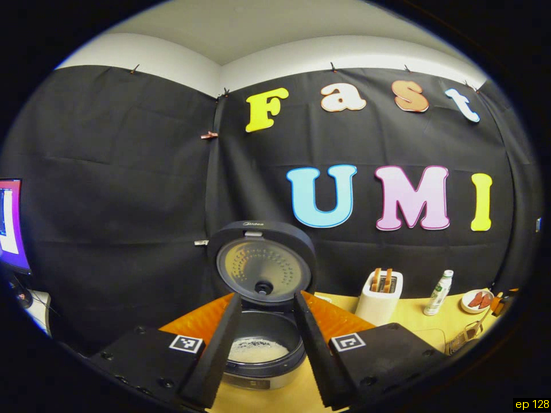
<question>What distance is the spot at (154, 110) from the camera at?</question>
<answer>It's 0.717 metres away.</answer>
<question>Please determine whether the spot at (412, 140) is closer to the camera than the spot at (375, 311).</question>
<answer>No</answer>
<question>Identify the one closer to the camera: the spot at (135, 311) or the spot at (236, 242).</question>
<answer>The spot at (236, 242), I think.</answer>
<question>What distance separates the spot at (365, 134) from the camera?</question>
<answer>Roughly 0.730 metres.</answer>
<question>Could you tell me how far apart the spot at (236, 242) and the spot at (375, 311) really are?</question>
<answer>I'd say 0.477 metres.</answer>
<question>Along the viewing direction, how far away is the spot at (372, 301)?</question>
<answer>The spot at (372, 301) sits about 0.417 metres away.</answer>
